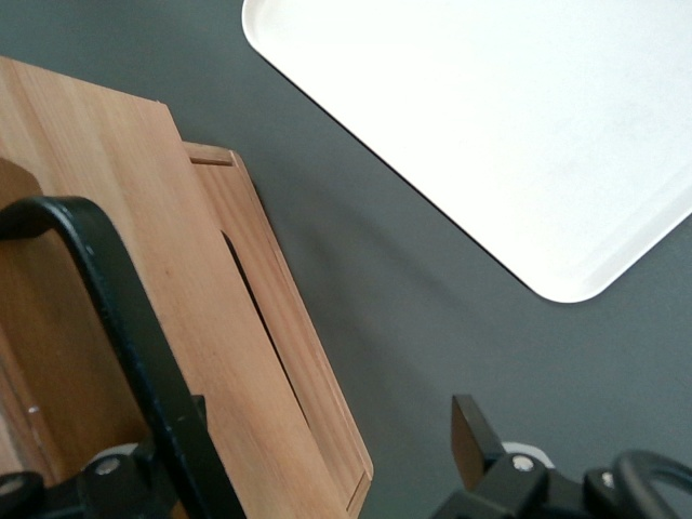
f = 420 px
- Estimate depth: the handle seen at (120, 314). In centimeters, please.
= 10.8
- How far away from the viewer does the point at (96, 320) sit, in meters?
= 0.142
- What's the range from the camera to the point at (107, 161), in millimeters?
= 176
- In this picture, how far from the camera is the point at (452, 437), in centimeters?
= 13.6
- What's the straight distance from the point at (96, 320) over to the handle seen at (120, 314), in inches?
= 1.7
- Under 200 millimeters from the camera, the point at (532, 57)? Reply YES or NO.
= NO
